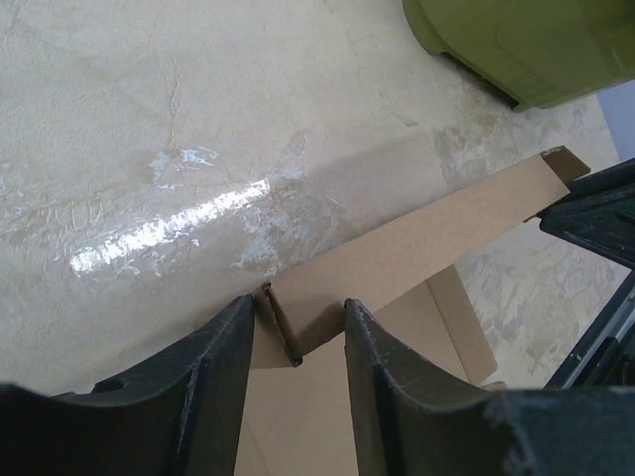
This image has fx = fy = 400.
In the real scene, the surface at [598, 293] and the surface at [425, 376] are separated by 55.7 cm, point to point.
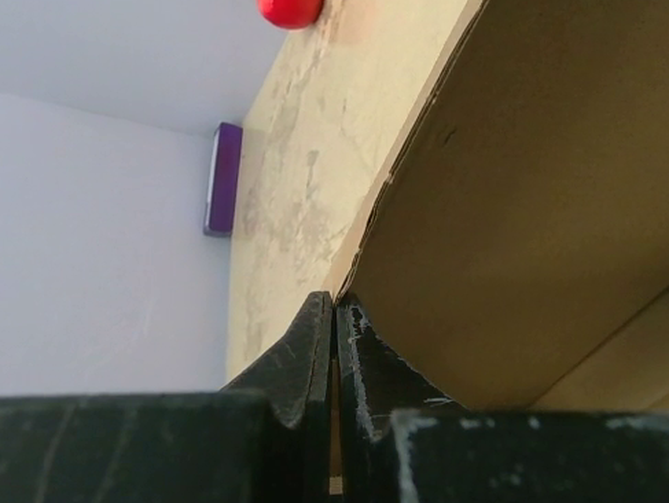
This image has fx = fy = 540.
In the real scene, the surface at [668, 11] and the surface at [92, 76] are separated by 85.7 cm, point to point.
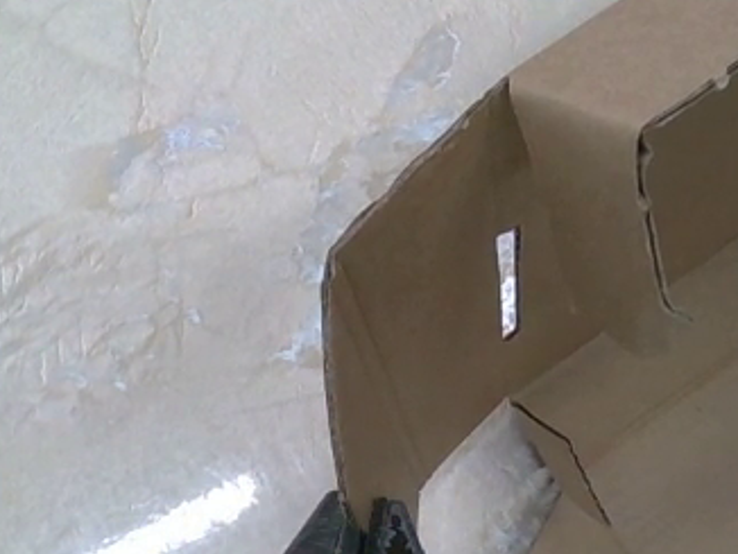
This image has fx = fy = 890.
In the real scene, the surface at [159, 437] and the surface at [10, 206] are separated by 8.9 cm, point to point.
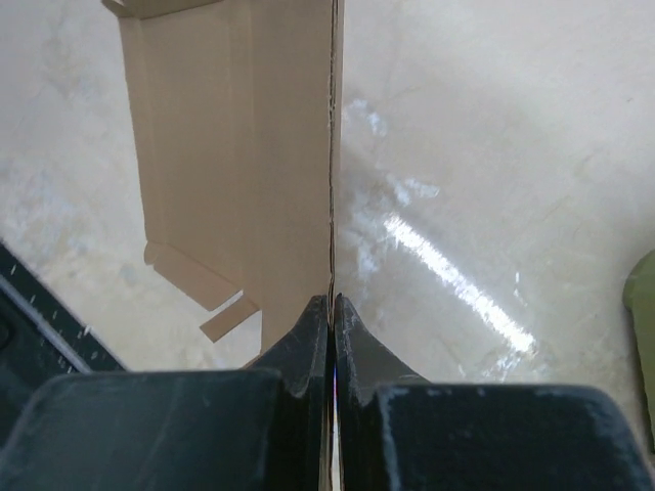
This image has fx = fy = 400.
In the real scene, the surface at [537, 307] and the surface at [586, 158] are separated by 14.2 cm, point to point.
